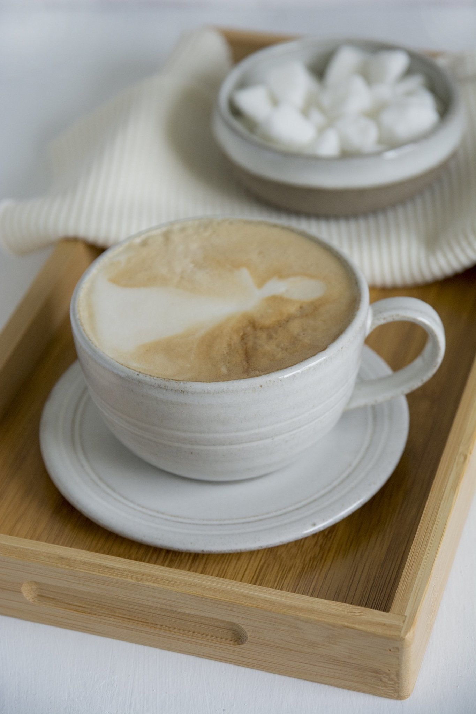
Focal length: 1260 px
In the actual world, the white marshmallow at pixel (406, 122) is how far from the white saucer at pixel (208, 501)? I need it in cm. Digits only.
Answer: 23.6
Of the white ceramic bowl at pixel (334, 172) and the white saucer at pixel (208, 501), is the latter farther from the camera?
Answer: no
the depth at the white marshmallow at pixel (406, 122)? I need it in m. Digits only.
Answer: 0.615
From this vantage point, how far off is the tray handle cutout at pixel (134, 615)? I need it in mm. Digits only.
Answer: 463
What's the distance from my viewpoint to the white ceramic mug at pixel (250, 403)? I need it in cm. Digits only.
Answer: 44.5
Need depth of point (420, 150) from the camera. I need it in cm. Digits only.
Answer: 60.5
